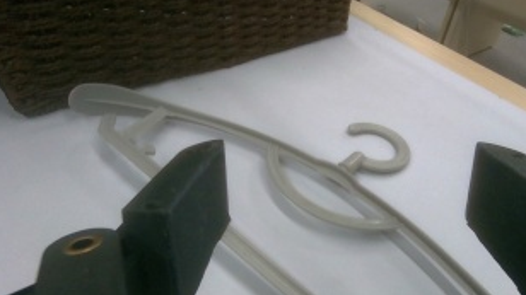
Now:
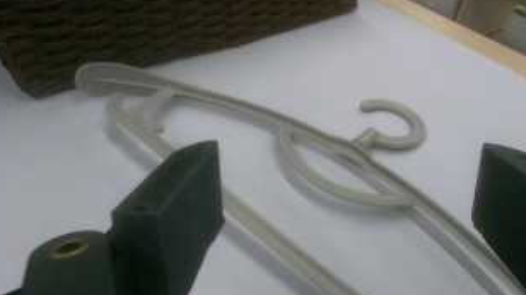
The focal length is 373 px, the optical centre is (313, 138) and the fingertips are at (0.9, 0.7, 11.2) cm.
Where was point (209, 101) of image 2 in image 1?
[200, 123]
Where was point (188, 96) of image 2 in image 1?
[180, 117]
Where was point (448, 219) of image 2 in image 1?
[430, 244]
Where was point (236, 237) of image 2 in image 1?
[223, 260]
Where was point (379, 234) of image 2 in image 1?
[363, 258]
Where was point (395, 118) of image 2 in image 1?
[381, 142]
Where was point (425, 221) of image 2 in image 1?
[408, 245]
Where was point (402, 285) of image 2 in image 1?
out of view
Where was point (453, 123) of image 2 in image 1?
[437, 147]
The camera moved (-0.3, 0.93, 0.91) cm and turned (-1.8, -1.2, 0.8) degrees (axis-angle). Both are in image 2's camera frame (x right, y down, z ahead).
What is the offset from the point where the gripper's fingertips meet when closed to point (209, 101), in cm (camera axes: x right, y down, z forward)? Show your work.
Same point in image 1: (200, 123)
Lens distortion: small
With the camera's turn undone = (200, 123) rotated by (1.8, 1.2, -0.8) degrees = (208, 113)
Disparity in y = 113 - 101 = 12 px
Pixels from centre = 113 - 138 = -25 px
Depth = (focal length * move down - pixels from centre * move ahead) / disparity = (373 * 0.93 - (-25) * 0.91) / 12 = (346.89 - (-22.75)) / 12 = 369.64 / 12 = 30.8 cm
Right of the camera = (x - centre x) * depth / focal length = (209 - 313) * 30.8 / 373 = -8.6 cm
Down from the camera = (y - centre y) * depth / focal length = (101 - 138) * 30.8 / 373 = -3.1 cm
Offset = (right, down, depth) - fingertips = (-8.6, -3.1, 30.8) - (0.9, 0.7, 11.2) = (-9.5, -3.8, 19.6) cm
Between the fingers? no
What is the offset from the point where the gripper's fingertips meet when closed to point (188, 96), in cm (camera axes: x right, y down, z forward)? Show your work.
Same point in image 1: (180, 117)
Lens distortion: small, but there's too little parallax to triangulate reliably
Depth ~ 31.0 cm
Right of the camera = (x - centre x) * depth / focal length = (188 - 313) * 31.0 / 373 = -10.4 cm
Down from the camera = (y - centre y) * depth / focal length = (96 - 138) * 31.0 / 373 = -3.5 cm
Offset = (right, down, depth) - fingertips = (-10.4, -3.5, 31.0) - (0.9, 0.7, 11.2) = (-11.3, -4.2, 19.8) cm
Between the fingers? no
